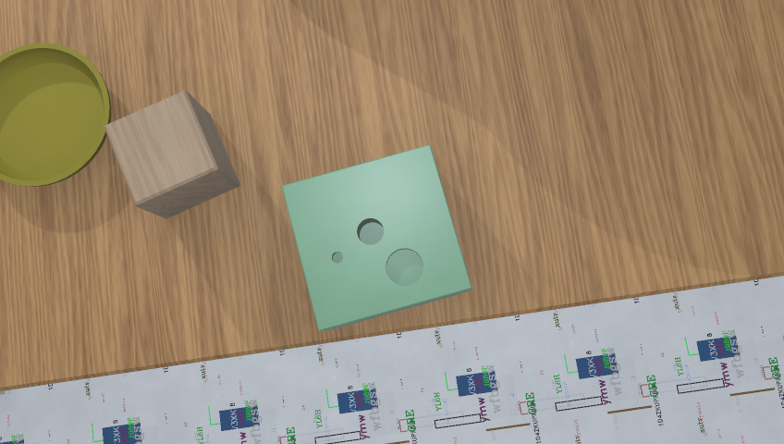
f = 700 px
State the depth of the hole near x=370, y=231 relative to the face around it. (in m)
0.014
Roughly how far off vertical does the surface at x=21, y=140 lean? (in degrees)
90
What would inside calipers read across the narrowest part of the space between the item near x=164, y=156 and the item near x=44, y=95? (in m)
0.013
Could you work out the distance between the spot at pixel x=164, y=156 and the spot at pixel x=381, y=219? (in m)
0.105
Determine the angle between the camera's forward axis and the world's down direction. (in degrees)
9
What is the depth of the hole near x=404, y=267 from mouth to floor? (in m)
0.004
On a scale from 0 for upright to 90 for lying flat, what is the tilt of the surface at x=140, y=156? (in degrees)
90
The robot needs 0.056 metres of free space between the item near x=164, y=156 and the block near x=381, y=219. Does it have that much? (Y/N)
N
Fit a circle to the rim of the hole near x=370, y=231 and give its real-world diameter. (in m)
0.012
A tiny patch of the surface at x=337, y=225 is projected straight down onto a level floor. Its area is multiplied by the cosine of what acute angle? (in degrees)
0
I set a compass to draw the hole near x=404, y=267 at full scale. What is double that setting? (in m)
0.017
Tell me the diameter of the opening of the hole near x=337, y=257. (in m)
0.005
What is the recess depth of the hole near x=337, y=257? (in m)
0.003
